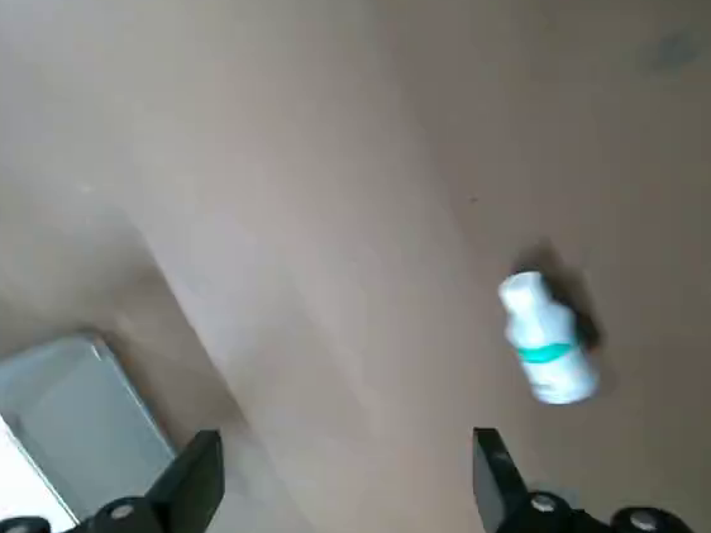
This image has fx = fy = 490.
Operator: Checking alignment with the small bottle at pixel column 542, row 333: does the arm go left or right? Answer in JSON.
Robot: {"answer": "right"}
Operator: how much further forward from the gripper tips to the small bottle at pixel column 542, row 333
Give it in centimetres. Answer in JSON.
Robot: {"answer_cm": 20.0}
